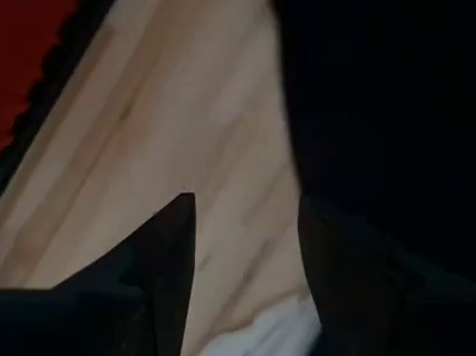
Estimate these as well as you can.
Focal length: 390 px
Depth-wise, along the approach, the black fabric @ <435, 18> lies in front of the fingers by 11 inches.
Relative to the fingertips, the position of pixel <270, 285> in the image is lower.
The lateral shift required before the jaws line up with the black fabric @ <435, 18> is 7 inches right.
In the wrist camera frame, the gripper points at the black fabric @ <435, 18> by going up.
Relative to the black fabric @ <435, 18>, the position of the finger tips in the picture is lower.
